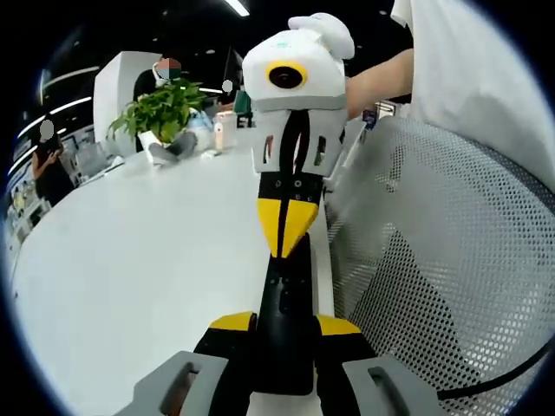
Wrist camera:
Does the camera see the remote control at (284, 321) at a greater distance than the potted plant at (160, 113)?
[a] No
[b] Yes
a
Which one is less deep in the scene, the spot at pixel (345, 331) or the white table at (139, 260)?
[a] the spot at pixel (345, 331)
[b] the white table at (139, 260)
a
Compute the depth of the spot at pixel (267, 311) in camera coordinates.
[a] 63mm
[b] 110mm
b
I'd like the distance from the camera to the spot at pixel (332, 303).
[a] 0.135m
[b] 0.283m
a
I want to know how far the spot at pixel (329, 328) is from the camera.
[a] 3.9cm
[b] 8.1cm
b
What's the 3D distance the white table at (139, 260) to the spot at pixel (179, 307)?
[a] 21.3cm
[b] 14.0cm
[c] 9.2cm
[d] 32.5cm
c
